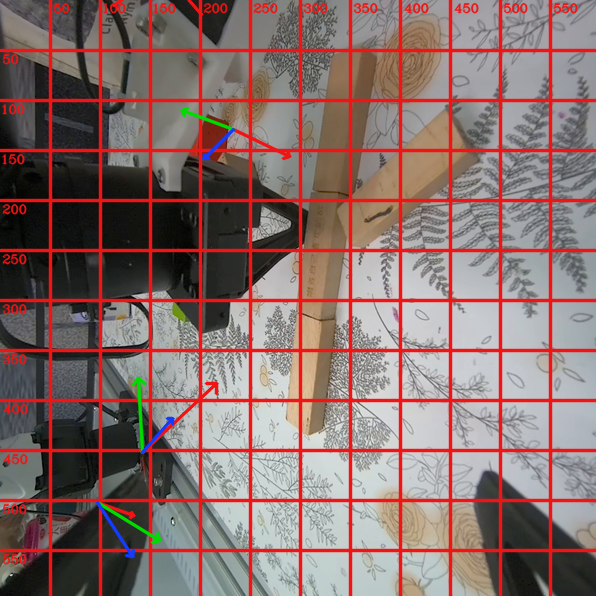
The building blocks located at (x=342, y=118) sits 18.4 centimetres from the gripper's fingertips.
